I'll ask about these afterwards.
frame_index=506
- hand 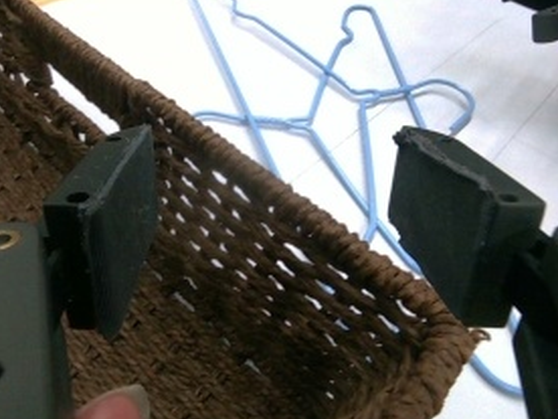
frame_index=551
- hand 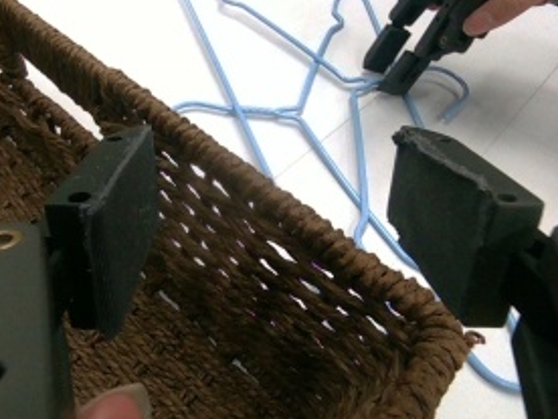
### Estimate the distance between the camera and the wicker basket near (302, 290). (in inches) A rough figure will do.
6

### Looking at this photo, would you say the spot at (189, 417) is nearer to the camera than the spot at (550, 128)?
Yes.

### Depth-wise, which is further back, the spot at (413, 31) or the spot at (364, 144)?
spot at (413, 31)

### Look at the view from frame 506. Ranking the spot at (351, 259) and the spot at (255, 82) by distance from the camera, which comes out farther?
spot at (255, 82)

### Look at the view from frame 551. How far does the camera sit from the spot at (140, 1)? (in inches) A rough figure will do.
15

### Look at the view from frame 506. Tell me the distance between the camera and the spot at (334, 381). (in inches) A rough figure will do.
7

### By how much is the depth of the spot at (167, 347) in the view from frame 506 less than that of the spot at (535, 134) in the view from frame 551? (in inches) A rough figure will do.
6

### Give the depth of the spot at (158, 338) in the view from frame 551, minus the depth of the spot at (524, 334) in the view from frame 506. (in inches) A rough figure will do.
5

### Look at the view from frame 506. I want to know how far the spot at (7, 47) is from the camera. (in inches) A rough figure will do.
9

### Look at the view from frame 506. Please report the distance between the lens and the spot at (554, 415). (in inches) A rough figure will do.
3

